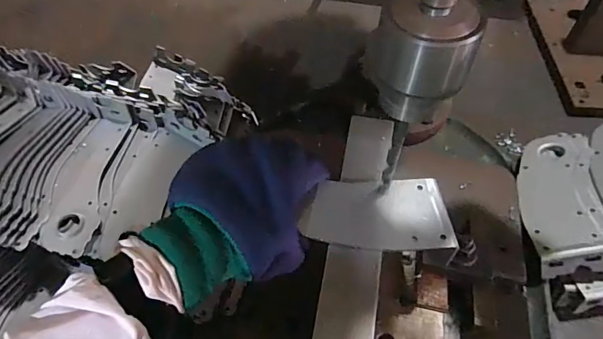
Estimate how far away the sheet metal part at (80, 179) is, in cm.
46.6
